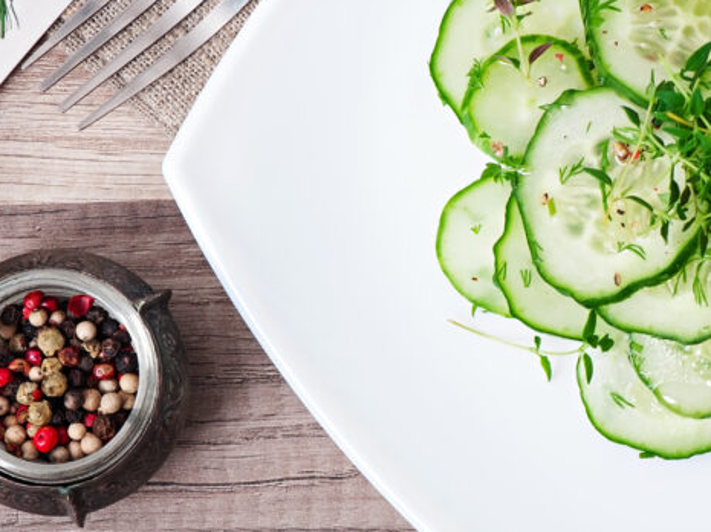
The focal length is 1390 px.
What's the z-distance of the spot at pixel (87, 43) from the camera?
(a) 35 cm
(b) 72 cm

a

Depth of the cucumber slice near (594, 214) from the viewer?
(a) 30 cm
(b) 19 cm

a

How far off is the ornate metal jar near (135, 430) from whoever took this picture?
(a) 8 cm
(b) 16 cm
(c) 33 cm
(d) 4 cm

c

How far back from the lens is the jar of peppercorns near (61, 382)?
(a) 88 cm
(b) 145 cm
(c) 54 cm
(d) 33 cm

d

Checking: how far is the spot at pixel (55, 425) from my camera right now?
(a) 18 cm
(b) 33 cm
(c) 112 cm
(d) 61 cm

b

Find the distance between the spot at pixel (672, 133) and the camera.
(a) 15 cm
(b) 29 cm

b

